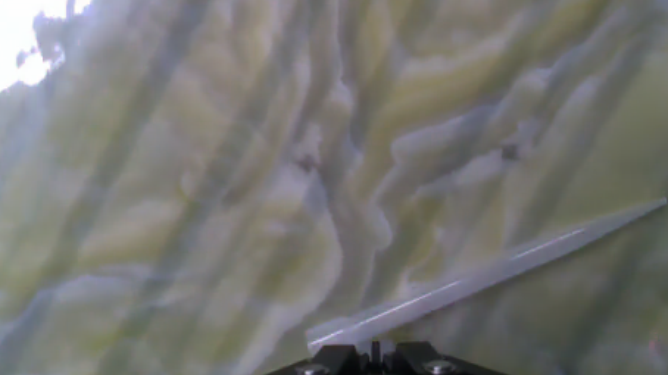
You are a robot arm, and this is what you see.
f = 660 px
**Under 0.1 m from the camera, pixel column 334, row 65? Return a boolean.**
false

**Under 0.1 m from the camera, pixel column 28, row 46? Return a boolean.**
false

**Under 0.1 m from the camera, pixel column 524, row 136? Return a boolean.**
false

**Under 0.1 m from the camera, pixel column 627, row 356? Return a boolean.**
false

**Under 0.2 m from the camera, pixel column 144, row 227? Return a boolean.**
false

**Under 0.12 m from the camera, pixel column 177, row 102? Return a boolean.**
false

